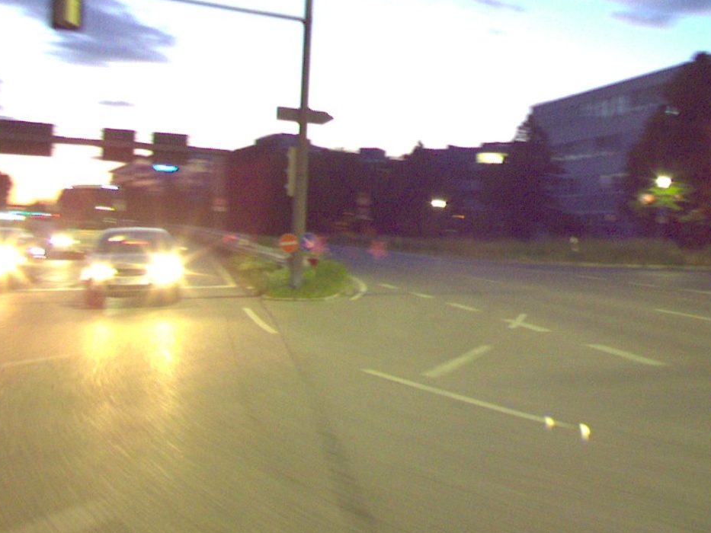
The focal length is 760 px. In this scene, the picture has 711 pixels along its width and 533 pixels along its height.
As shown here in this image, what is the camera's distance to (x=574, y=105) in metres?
75.3

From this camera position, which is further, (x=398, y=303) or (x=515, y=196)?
(x=515, y=196)

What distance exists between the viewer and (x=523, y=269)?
101 feet

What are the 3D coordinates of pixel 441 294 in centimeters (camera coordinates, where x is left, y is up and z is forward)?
(-220, -67, 1915)

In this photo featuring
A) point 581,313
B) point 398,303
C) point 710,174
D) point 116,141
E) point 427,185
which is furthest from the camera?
point 427,185

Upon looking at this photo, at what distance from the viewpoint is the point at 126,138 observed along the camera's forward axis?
55242 mm

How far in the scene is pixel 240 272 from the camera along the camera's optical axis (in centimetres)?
2457

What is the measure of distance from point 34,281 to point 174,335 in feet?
41.0

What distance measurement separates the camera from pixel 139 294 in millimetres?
15594

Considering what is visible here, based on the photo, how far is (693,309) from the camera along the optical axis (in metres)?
14.8

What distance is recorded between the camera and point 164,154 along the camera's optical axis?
5509 centimetres

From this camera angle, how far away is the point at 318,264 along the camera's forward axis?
2108cm

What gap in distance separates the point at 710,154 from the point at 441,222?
1539 inches

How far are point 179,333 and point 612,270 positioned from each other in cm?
2177

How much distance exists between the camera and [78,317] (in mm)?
14068

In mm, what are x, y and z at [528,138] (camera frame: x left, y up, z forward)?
(-13848, 9854, 58903)

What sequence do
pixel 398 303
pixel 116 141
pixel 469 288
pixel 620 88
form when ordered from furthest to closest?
pixel 620 88 > pixel 116 141 > pixel 469 288 > pixel 398 303

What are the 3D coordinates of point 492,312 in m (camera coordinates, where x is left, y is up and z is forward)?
(-2.65, -0.86, 14.50)

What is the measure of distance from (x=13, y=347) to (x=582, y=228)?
186ft

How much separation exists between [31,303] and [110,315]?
11.7 ft

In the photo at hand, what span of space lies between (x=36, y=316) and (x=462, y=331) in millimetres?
7527

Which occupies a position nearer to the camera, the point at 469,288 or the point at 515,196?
the point at 469,288

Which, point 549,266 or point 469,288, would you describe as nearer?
point 469,288
